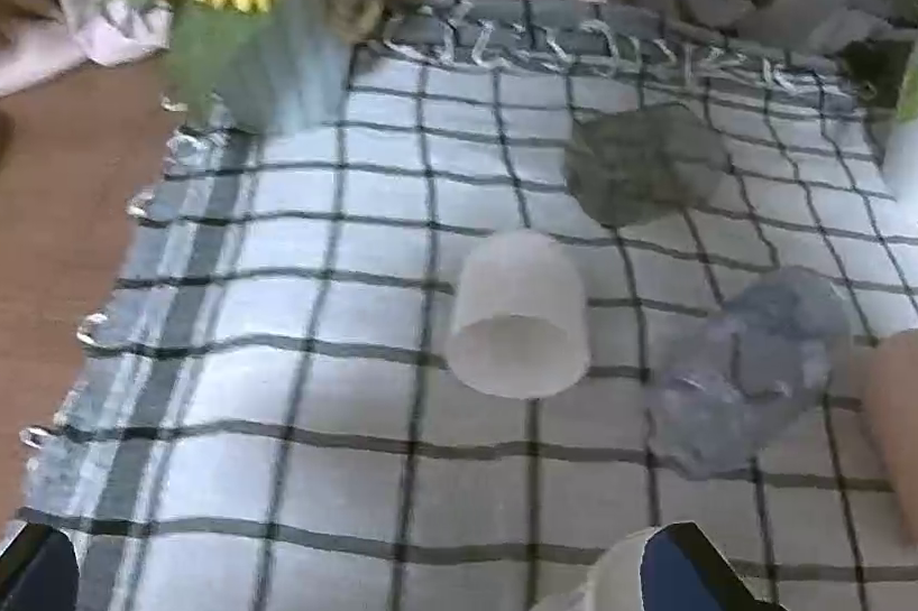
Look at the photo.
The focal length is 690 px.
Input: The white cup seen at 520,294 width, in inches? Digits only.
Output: 2.6
